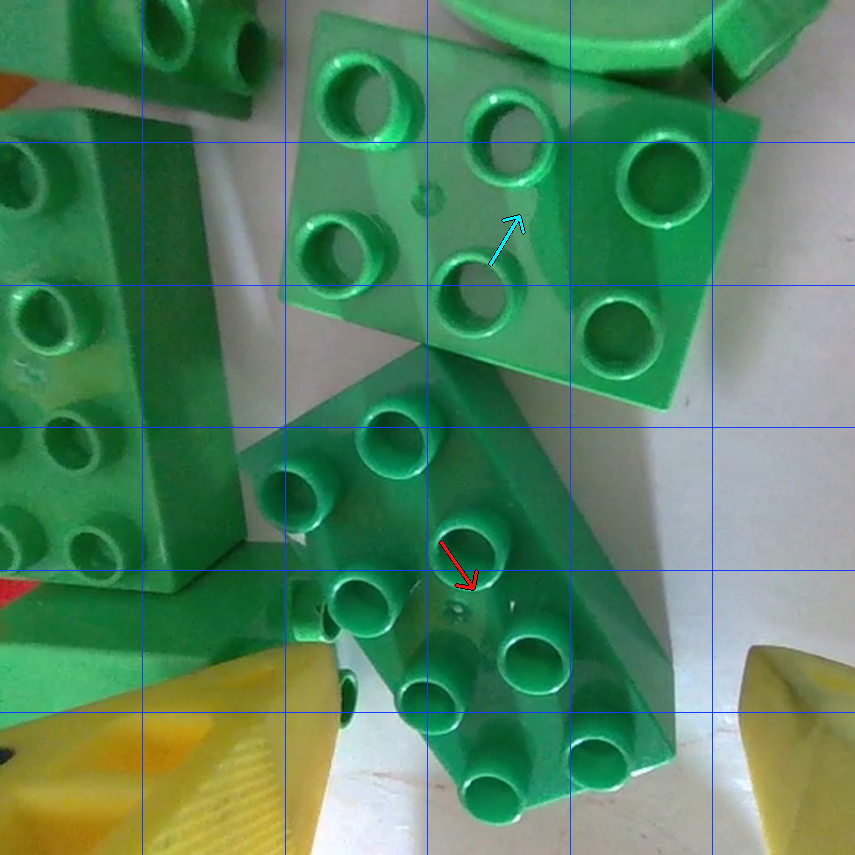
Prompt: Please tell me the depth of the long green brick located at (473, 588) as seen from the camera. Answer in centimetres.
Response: 8.3 cm

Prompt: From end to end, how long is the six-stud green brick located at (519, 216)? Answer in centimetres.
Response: 4.6 cm

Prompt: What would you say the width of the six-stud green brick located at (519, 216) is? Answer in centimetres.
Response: 3.0 cm

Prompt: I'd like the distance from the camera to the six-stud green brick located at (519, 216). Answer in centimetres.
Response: 7.2 cm

